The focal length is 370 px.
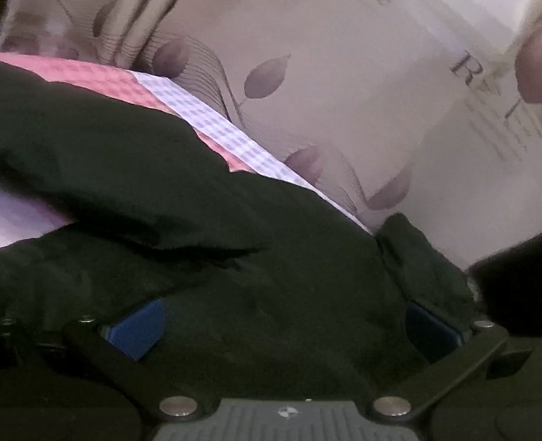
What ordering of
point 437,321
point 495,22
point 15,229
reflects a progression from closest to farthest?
point 437,321 < point 15,229 < point 495,22

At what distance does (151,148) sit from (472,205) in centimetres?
43.8

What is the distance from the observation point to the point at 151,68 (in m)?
0.545

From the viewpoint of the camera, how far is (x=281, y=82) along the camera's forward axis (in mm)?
527

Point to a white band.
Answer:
[223,132]

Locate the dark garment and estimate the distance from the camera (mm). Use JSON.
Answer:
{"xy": [174, 230], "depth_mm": 189}

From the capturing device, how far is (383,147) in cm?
50.4

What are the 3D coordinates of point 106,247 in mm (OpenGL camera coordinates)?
(-86, -15, -177)

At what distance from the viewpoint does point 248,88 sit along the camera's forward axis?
546 mm

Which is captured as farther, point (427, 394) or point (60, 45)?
point (60, 45)

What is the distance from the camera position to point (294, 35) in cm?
49.3

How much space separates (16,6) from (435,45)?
79.2 centimetres

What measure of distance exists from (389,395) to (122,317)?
0.081 m

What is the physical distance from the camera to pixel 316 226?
0.320 m

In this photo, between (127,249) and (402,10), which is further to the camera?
(402,10)

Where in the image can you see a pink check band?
(96, 75)

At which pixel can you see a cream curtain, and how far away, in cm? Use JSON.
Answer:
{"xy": [340, 58], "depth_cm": 48.9}

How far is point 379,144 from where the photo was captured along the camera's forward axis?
0.505 metres

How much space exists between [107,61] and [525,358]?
2.077 feet

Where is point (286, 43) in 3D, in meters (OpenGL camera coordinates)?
(0.021, 0.265, -0.502)

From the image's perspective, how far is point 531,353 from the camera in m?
0.070
